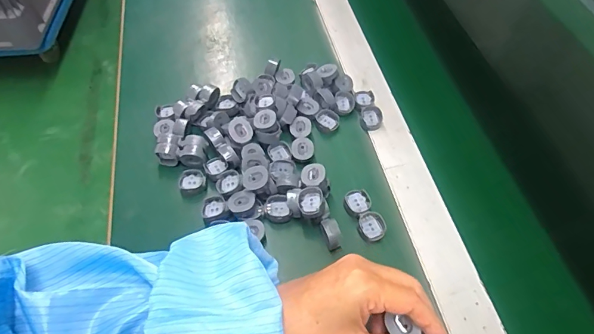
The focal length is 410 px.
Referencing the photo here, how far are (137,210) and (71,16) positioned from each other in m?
1.79

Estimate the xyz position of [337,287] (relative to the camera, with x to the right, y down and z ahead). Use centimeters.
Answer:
(2.8, 8.3, 28.3)

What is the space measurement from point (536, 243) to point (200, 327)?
869mm

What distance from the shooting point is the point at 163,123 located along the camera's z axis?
0.48 meters

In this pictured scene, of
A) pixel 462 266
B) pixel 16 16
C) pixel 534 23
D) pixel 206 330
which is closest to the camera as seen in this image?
pixel 206 330

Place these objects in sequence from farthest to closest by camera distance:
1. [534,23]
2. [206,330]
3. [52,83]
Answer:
1. [52,83]
2. [534,23]
3. [206,330]

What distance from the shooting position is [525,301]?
0.89 metres

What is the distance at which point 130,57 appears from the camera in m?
0.56

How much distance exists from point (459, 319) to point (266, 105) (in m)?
0.29

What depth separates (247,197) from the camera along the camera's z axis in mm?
417

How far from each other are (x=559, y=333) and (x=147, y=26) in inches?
37.96

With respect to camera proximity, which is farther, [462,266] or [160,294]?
[462,266]

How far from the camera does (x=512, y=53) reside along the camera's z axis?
5.360 feet

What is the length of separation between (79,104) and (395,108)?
145.0 cm

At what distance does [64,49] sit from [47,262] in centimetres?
172.7

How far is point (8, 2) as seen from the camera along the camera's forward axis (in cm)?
129.7

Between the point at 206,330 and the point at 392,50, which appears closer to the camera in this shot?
the point at 206,330

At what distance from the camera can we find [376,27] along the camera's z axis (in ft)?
4.53

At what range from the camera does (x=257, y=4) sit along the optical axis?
0.63m

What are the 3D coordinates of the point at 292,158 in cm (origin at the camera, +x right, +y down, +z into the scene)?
(-0.5, -0.9, 45.6)

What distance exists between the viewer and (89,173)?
1353 millimetres

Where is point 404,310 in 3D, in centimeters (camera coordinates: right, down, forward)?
(7.6, 10.1, 28.7)

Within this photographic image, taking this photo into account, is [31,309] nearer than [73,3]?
Yes
